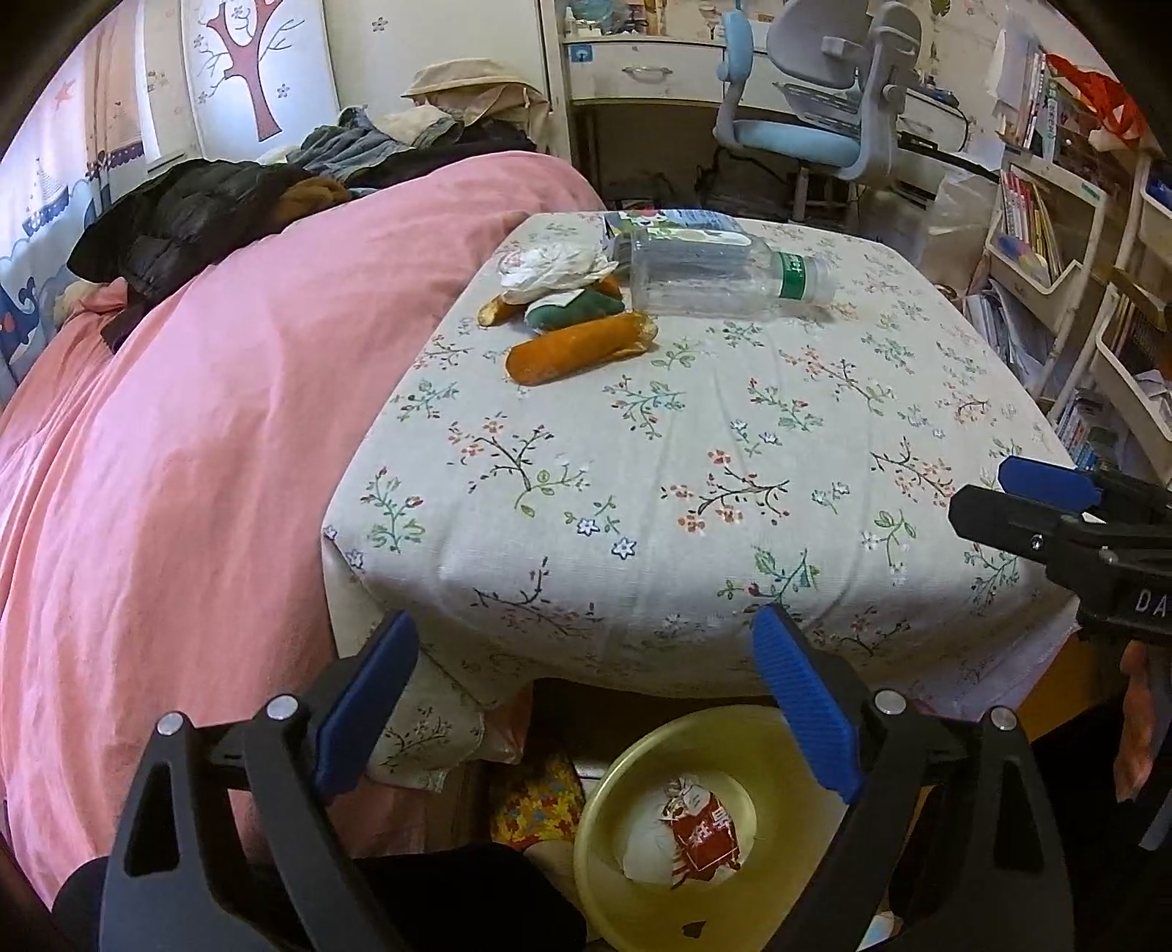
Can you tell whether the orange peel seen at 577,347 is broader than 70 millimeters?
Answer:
no
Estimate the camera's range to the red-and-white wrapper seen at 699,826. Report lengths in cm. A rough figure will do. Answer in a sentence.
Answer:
The camera is separated from the red-and-white wrapper seen at 699,826 by 39 centimeters.
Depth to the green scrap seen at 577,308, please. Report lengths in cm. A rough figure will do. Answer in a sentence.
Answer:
The green scrap seen at 577,308 has a depth from the camera of 27 centimeters.
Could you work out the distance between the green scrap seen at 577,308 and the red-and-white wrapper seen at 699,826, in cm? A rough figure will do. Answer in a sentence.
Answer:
Between the green scrap seen at 577,308 and the red-and-white wrapper seen at 699,826, the distance is 52 centimeters.
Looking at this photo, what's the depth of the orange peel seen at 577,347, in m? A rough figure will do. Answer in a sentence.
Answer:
The orange peel seen at 577,347 lies at roughly 0.25 meters from the camera.
